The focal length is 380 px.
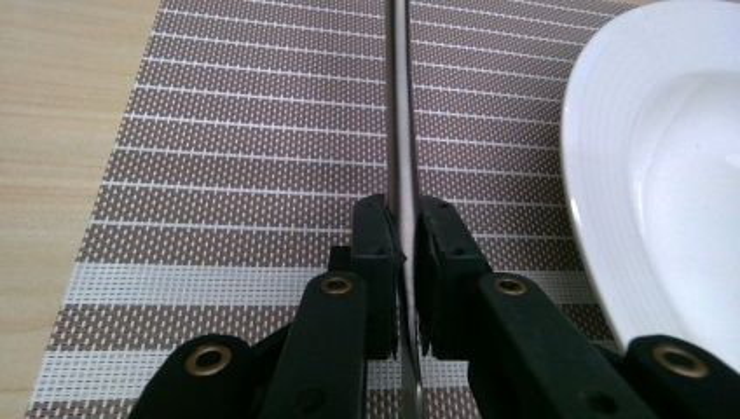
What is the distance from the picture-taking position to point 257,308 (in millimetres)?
106

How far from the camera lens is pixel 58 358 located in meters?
0.093

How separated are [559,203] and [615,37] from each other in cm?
6.1

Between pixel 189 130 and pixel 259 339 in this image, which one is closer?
pixel 259 339

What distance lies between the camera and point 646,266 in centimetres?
10.1

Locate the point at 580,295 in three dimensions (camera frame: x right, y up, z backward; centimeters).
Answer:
(7.0, -2.9, -12.5)

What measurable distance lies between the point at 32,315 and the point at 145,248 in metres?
0.030

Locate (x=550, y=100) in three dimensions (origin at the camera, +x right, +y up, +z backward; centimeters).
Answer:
(7.8, 4.7, -16.3)

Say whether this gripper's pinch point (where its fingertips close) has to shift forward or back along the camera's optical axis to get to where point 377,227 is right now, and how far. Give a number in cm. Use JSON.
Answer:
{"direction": "back", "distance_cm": 2.7}

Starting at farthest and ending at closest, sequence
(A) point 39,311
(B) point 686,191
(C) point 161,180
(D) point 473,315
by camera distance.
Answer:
(B) point 686,191 > (C) point 161,180 > (A) point 39,311 > (D) point 473,315

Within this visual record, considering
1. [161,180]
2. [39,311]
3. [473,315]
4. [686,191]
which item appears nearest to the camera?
[473,315]

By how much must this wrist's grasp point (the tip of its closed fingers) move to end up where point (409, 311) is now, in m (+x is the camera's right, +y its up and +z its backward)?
(0.000, -0.016, 0.025)

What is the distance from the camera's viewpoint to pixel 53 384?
9.1 centimetres

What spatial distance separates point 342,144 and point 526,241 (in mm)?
72

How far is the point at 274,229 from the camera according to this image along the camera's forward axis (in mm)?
117

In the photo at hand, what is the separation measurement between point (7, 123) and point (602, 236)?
0.176 meters

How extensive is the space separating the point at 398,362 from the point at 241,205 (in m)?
0.066

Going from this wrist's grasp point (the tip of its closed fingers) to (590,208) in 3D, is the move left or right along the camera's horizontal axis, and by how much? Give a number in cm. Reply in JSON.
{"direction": "right", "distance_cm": 4.8}

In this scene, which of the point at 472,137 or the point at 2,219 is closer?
the point at 2,219

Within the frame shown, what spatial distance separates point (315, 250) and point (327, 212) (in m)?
0.014

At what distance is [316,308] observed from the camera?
65 millimetres

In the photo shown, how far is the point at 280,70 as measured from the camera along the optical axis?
144 millimetres

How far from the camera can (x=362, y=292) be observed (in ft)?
0.226

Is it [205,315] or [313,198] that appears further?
[313,198]

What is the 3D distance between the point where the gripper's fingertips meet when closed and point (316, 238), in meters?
0.027

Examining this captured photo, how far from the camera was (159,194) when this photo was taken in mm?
115

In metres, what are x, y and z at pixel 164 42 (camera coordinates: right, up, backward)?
(-0.076, 0.062, -0.140)
